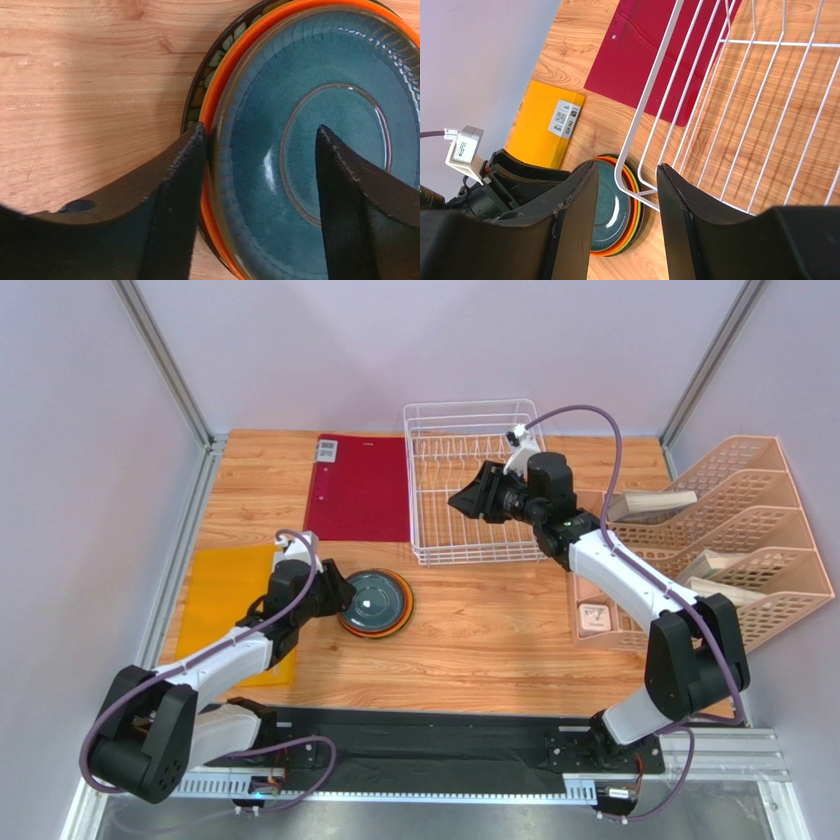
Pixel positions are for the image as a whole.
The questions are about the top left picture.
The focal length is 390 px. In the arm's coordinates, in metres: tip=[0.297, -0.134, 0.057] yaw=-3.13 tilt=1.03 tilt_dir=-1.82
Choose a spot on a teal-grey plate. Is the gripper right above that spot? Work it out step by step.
Teal-grey plate: pixel (342, 107)
Where the gripper would land: (243, 132)
Offset right in the image ≈ 0.053 m
Offset up in the image ≈ 0.011 m
Image right, in the arm's axes = (cos(yaw), sin(yaw)) = (cos(-3.13), sin(-3.13)) = (-1.000, -0.012)
Image up, in the arm's axes = (-sin(yaw), cos(yaw)) = (0.012, -1.000)
Move = offset right × image right + offset up × image up = 0.053 × (-1.000, -0.012) + 0.011 × (0.012, -1.000) = (-0.053, -0.012) m
Goal = tip + move = (0.297, -0.134) + (-0.053, -0.012) = (0.244, -0.146) m
Length of the move = √((-0.053)² + (-0.012)²) = 0.054 m
Lined up (within 0.02 m)? 0.054 ≥ 0.02, so no
